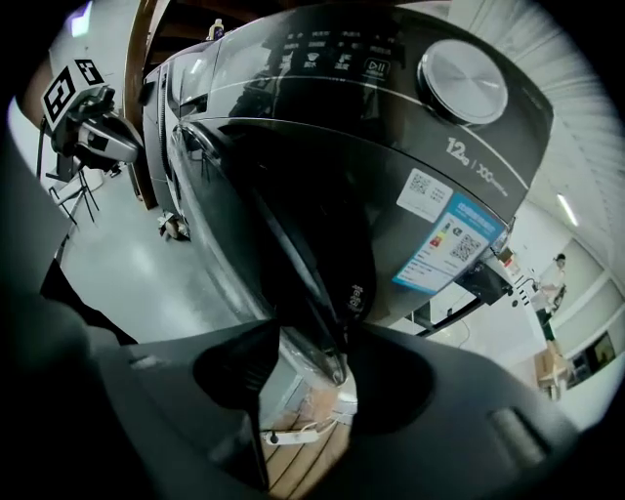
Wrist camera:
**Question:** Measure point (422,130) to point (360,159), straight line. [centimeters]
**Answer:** ~5.3cm

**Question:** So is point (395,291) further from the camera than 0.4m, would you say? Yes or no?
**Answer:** no

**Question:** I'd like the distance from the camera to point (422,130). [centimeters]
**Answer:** ~7.5cm

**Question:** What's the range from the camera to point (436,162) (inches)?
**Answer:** ~3.3in

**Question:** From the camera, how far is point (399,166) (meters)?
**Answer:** ~0.098m

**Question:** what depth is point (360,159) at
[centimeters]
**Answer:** ~10.8cm

